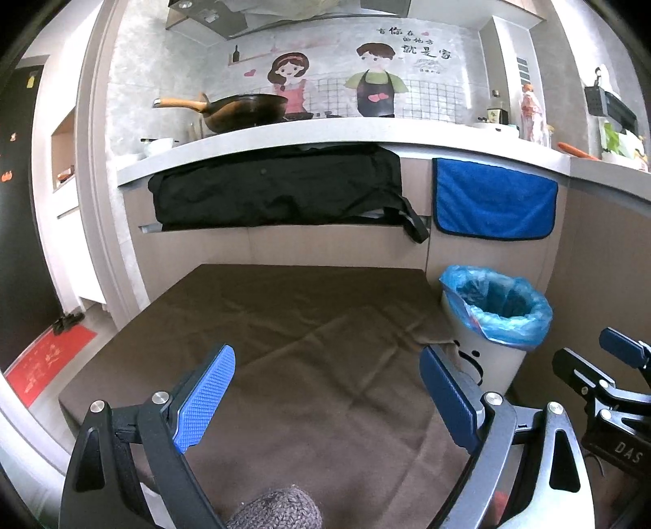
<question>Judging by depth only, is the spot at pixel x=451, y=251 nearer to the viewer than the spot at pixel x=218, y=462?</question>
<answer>No</answer>
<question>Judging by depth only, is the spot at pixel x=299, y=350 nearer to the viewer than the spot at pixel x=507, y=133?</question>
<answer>Yes</answer>
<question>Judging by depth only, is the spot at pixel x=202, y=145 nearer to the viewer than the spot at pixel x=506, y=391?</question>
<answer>No</answer>
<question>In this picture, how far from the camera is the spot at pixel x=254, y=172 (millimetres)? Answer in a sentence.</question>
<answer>The spot at pixel x=254, y=172 sits 525 millimeters from the camera.</answer>
